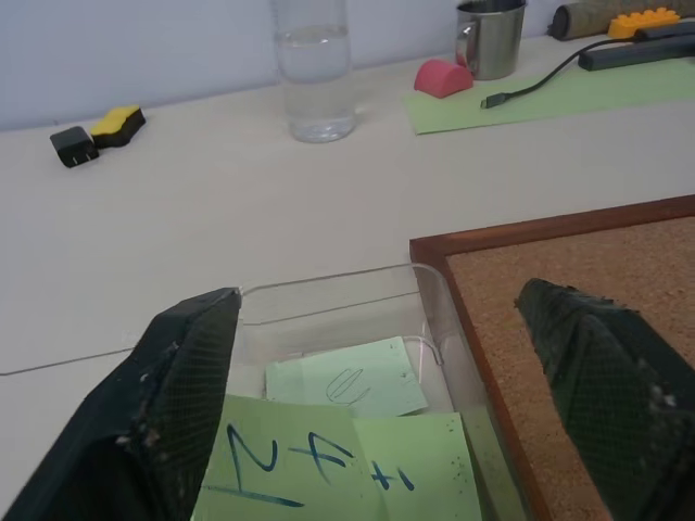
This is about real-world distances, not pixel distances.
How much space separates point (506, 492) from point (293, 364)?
0.118 metres

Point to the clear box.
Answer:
[327, 284]

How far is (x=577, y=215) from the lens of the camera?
0.928ft

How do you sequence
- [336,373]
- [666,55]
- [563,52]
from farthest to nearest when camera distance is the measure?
[563,52]
[666,55]
[336,373]

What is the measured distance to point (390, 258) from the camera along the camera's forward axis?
0.288 metres

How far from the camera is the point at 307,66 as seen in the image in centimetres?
37.9

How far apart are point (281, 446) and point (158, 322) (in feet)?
0.370

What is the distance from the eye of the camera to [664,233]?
0.259 meters

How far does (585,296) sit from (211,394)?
7.5cm

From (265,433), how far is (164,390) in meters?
0.116

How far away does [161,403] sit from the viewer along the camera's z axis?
0.203 feet

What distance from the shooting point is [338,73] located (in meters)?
0.392

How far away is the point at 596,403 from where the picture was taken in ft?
0.242

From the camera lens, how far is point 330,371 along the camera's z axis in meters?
0.223

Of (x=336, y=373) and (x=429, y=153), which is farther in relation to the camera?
(x=429, y=153)

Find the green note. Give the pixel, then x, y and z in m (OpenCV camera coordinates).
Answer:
(336,466), at (-0.005, 0.084, 0.175)

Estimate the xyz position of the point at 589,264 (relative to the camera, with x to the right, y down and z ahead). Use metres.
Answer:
(0.142, 0.001, 0.249)

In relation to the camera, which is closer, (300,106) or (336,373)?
(336,373)

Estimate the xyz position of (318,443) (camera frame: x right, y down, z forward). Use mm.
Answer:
(-12, 76, 180)
